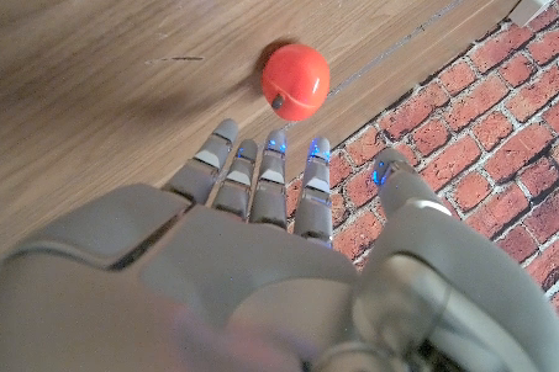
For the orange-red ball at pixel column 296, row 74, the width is 54 mm.
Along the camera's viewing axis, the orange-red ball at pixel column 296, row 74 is 210 mm out.
